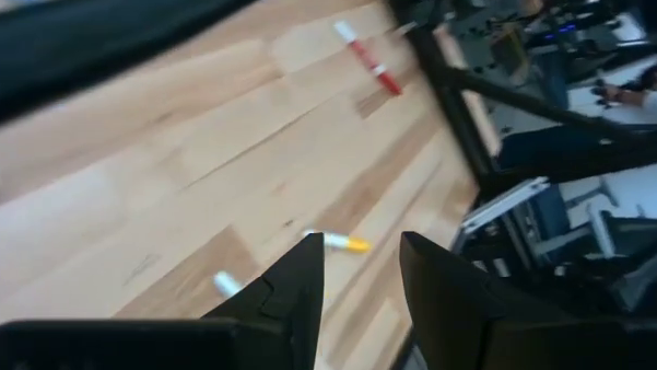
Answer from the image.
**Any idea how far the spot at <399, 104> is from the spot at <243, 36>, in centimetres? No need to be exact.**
25 cm

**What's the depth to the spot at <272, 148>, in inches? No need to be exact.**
13 in

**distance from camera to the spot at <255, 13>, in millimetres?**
360 mm

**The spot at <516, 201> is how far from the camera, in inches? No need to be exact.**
22 in

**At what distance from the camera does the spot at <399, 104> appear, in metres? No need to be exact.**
0.51 m

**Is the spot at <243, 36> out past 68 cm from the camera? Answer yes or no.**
No

